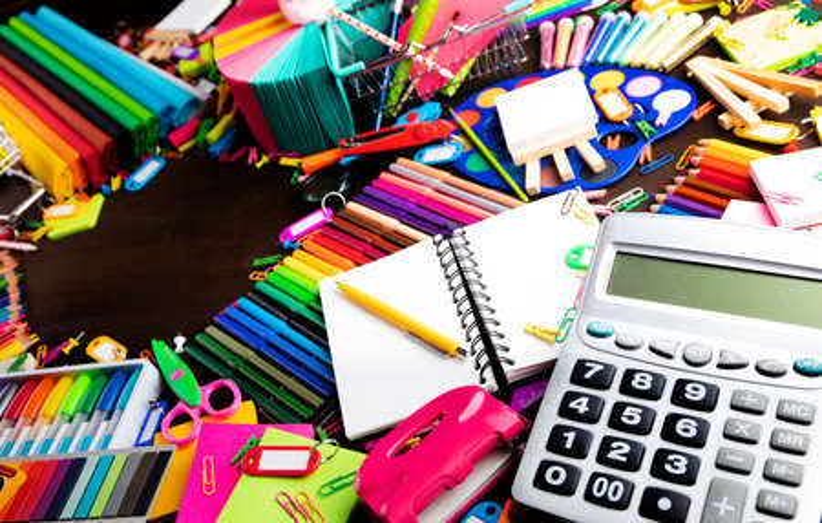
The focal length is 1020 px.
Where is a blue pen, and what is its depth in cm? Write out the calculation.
Position in the image: (271, 353)
Edge pixels: (214, 317), (329, 392)
Size in the image = √((329 - 214)² + (392 - 317)²) = 137 px
Actual size ≈ 11.5 cm
Distance = focal length · actual size / size in the image = 1020 · 11.5 / 137 = 85.6 cm
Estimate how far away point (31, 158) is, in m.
1.066
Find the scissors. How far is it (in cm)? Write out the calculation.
Position in the image: (189, 394)
Edge pixels: (156, 341), (201, 426)
Size in the image = √((201 - 156)² + (426 - 341)²) = 96 px
Actual size ≈ 7.8 cm
Distance = focal length · actual size / size in the image = 1020 · 7.8 / 96 = 82.9 cm
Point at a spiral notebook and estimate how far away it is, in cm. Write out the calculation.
Position in the image: (433, 298)
Edge pixels: (338, 386), (594, 218)
Size in the image = √((594 - 338)² + (386 - 218)²) = 306 px
Actual size ≈ 24.0 cm
Distance = focal length · actual size / size in the image = 1020 · 24.0 / 306 = 80.0 cm
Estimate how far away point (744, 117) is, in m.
0.843
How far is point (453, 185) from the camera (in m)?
0.899
